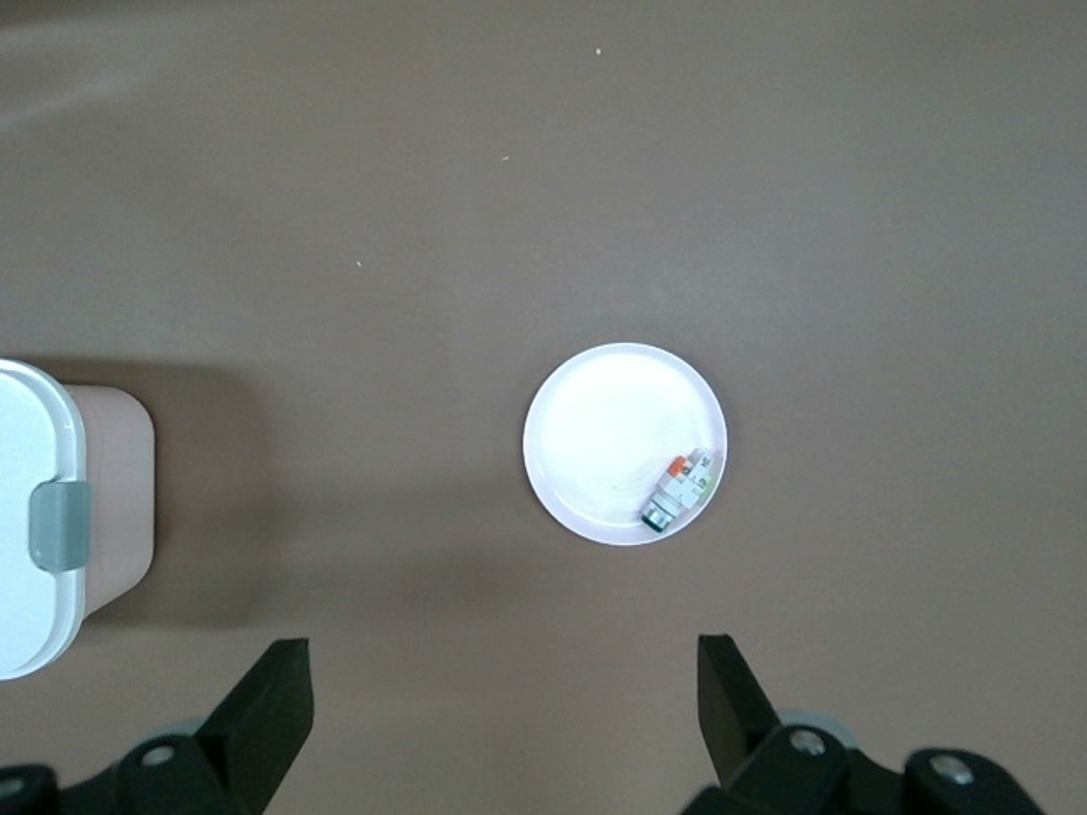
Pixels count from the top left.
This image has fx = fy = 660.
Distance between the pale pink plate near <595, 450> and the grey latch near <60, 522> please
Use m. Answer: 0.423 meters.
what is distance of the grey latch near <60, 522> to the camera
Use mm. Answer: 469 millimeters.
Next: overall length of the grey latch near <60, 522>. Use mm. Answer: 65 millimeters.
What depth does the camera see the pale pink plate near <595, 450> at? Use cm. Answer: 61.3 centimeters.
